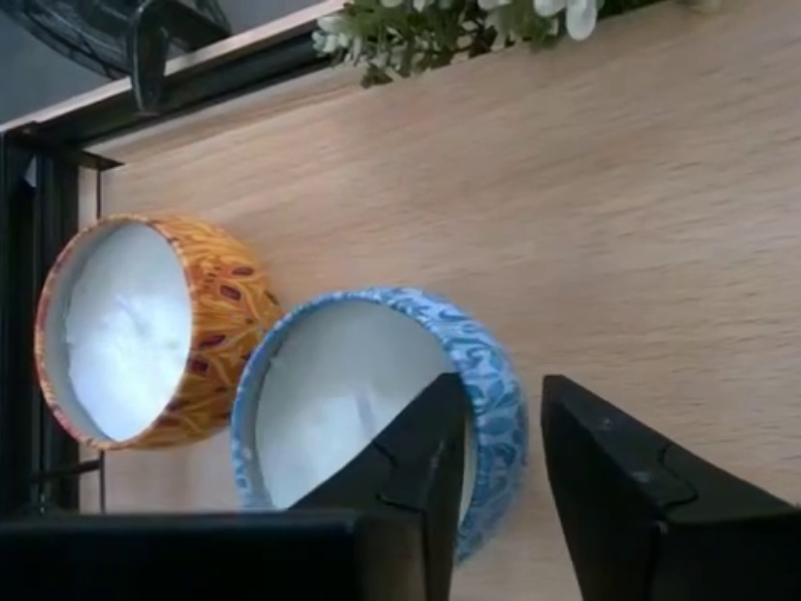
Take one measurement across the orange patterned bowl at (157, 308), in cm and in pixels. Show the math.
Real size ≈ 6.1 cm
Opposite edges: (90, 444), (201, 222)
Size in pixels = √((201 − 90)² + (444 − 222)²) = 248 px
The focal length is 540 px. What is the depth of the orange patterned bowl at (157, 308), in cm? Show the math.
Distance from the camera = focal length × real size / size in pixels = 540 × 6.1 / 248 = 13.3 cm
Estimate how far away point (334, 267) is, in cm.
15.1
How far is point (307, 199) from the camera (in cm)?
15.6
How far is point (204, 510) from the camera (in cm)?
16.8
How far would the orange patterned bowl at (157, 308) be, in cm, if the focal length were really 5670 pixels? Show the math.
Distance from the camera = focal length × real size / size in pixels = 5670 × 6.1 / 248 = 139.5 cm
